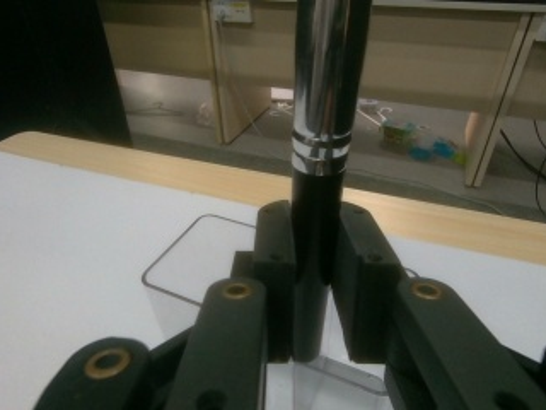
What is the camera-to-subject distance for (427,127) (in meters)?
1.995

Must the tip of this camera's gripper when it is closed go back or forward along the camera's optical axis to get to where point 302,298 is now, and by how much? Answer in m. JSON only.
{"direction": "back", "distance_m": 0.021}

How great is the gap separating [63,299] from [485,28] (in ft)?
4.849

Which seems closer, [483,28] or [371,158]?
[483,28]

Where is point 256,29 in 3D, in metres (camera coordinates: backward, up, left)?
(-1.536, 0.726, 0.067)

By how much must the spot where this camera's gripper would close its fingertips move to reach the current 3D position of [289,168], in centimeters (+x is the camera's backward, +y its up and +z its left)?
(-163.5, 17.9, -6.7)

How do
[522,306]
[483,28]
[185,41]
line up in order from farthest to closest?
[185,41], [483,28], [522,306]

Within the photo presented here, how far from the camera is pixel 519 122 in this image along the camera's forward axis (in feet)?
6.611

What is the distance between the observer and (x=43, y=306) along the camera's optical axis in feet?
0.990

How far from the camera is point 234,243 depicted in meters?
0.224

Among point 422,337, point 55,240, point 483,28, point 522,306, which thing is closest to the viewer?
point 422,337

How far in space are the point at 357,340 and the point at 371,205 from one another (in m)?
0.365

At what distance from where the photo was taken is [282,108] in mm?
2304

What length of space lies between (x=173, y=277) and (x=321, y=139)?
15.5 cm

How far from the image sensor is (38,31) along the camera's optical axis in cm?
119.3

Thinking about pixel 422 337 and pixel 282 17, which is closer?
pixel 422 337

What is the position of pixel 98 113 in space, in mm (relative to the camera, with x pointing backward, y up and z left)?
(-1433, 353, 676)

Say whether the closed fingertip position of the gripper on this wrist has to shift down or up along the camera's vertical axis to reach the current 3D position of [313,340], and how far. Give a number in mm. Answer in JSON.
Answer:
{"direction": "down", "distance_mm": 30}

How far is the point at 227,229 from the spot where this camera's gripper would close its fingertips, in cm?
11.7

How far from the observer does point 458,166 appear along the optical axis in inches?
68.01

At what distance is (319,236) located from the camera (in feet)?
0.259

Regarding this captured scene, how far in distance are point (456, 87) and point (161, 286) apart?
4.950 ft

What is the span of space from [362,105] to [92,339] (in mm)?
2306

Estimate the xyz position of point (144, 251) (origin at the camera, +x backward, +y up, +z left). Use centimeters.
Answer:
(-34.9, -4.4, 12.1)

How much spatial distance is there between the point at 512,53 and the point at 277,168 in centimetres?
100.5

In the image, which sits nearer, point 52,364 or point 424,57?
point 52,364

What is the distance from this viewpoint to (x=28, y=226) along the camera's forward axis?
387mm
